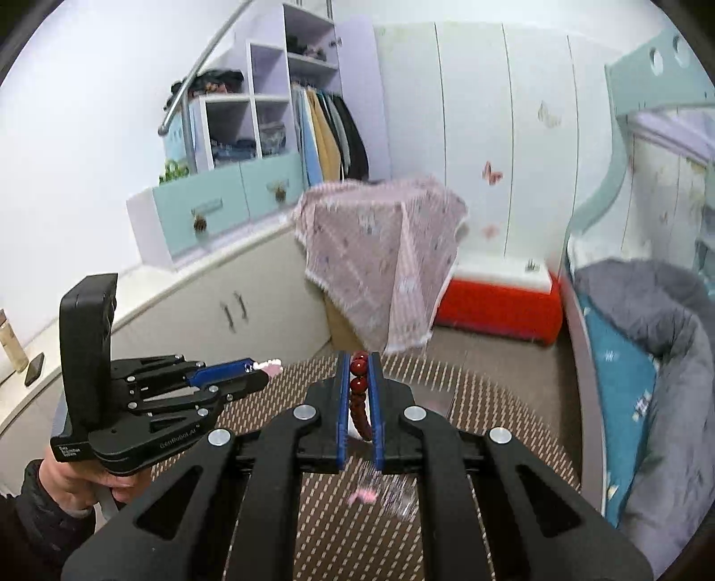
Operator: delta depth pixel (552, 164) vs the pink beads at (271, 368)? Answer in a sentence.
Robot: It's 893 mm farther away.
Operator: Work out how far pixel (216, 82) is from the camera's viewpoint. Tell me briefly.
Robot: Approximately 728 mm.
Operator: How much farther away does pixel (456, 364) sit than pixel (401, 505)? Answer in a sentence.
Robot: My estimate is 1091 mm.
Operator: 3000 mm — is pixel (426, 181) closer than that to the camera? Write 1 for yes and 0 for no.
Robot: 1
